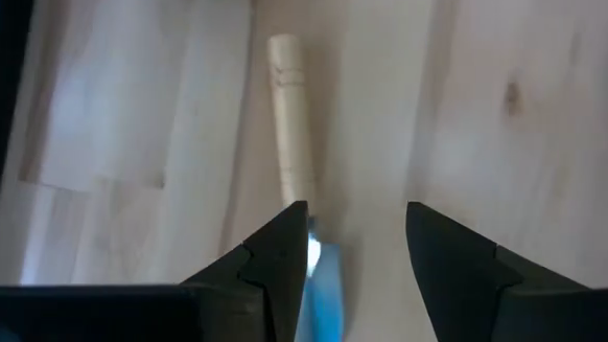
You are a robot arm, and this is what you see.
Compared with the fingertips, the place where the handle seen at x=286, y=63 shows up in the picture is higher.
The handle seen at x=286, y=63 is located 9.5 centimetres from the end effector's fingertips.
